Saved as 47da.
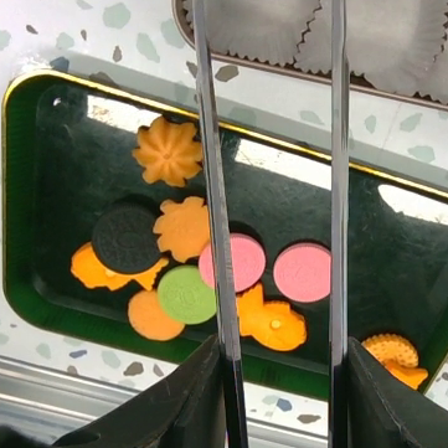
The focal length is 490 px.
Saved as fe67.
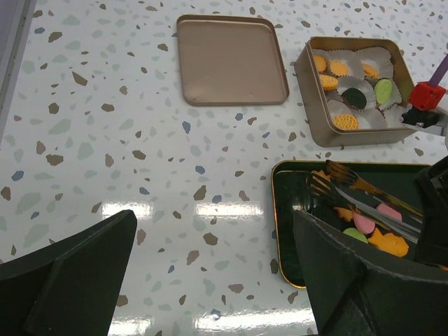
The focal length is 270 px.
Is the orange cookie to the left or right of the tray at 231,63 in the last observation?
right
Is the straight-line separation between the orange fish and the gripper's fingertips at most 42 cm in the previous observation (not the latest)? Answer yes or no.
Yes
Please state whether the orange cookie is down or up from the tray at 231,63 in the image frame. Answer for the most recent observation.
down
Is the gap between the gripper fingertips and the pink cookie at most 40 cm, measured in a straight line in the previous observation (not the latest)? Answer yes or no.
Yes
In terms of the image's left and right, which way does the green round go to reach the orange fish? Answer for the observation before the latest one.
right
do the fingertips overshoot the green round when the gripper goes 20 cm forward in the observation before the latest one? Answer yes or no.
Yes
